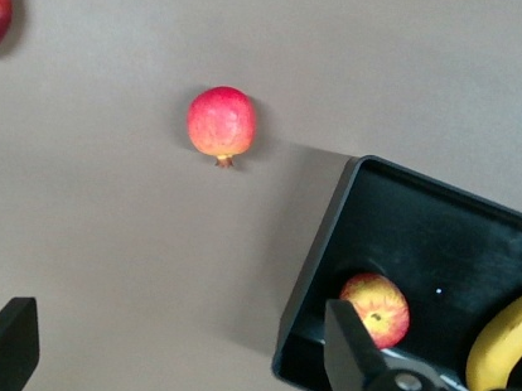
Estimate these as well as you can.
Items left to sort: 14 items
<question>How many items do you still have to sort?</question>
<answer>I have 14 items left to sort.</answer>
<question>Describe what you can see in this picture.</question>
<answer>A black tray holding a red and yellow apple and a banana sits on a grey surface, with a pomegranate outside it and part of another red object at the edge of view.</answer>
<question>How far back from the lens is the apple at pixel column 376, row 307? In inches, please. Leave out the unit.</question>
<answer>19.6</answer>
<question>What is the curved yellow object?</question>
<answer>It's a banana.</answer>
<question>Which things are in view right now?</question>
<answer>I can see a pomegranate, an apple, a banana, a black tray, part of a red object and parts of my gripper.</answer>
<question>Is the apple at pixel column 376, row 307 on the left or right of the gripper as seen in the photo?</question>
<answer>right</answer>
